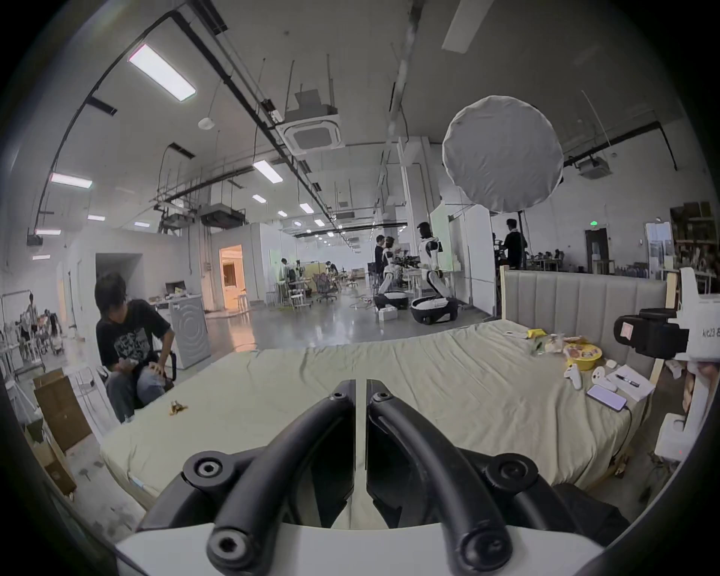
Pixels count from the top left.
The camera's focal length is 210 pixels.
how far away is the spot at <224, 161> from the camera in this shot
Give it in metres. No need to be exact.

I'd say 5.28 m.

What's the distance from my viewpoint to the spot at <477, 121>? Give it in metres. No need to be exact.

That's 0.90 m.

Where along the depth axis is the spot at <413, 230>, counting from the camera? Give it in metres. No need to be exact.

About 5.91 m.

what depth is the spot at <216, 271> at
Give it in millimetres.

The spot at <216, 271> sits about 6616 mm away.

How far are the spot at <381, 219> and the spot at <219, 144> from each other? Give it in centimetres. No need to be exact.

Around 626 cm, point to point.

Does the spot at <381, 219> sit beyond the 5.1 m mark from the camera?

yes

